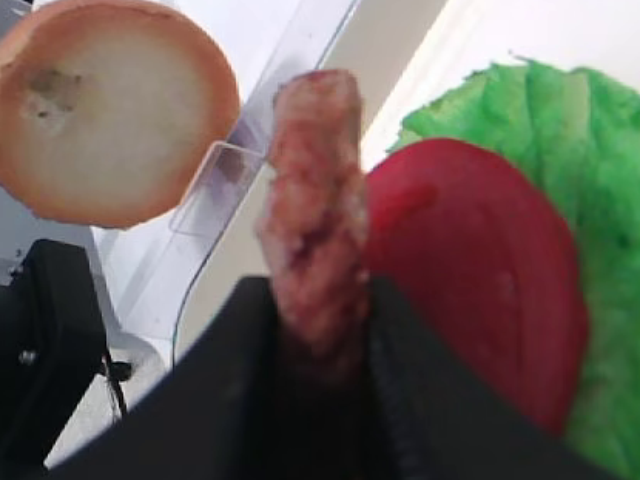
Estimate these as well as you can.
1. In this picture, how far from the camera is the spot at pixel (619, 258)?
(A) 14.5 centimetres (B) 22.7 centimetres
(A) 14.5 centimetres
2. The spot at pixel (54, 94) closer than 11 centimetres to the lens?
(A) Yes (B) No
(B) No
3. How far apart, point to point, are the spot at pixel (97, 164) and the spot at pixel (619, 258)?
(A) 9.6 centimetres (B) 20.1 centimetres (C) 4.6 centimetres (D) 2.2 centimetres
(B) 20.1 centimetres
